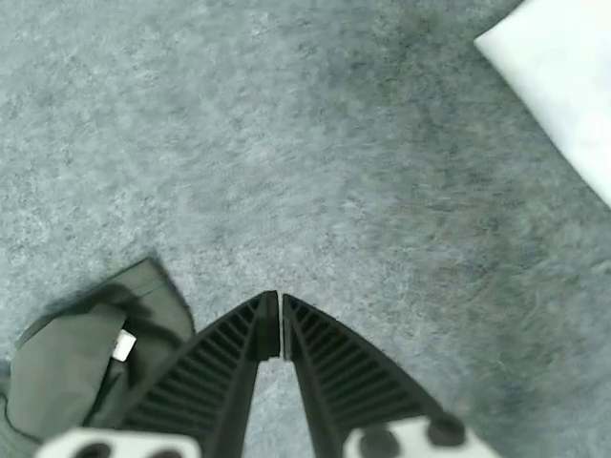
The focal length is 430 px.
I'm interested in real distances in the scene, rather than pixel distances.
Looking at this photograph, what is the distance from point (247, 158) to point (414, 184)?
0.311 ft

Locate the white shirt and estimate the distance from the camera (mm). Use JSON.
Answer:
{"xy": [563, 77], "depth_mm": 225}

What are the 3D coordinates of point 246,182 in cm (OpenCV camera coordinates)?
(-3.3, -2.7, 24.6)

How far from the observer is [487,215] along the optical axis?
23.8 centimetres

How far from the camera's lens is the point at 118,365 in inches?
9.36

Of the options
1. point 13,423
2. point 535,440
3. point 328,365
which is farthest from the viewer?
point 535,440

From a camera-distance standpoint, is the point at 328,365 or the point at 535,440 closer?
the point at 328,365

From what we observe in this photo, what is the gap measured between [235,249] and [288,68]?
4.17 inches

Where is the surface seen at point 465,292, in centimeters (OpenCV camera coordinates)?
(9.1, 3.5, 24.5)

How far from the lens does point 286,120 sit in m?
0.240

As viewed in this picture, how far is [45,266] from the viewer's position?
263 millimetres

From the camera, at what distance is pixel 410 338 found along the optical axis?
251 mm

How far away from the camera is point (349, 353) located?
0.333 feet

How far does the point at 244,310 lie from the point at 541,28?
0.702 ft

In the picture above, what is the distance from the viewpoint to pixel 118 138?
24.9 cm

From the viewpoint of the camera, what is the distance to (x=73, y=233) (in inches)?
10.20

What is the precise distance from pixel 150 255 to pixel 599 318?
25.9 centimetres

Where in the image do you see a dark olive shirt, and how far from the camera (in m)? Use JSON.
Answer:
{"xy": [81, 358], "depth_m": 0.230}

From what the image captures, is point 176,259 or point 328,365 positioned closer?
point 328,365
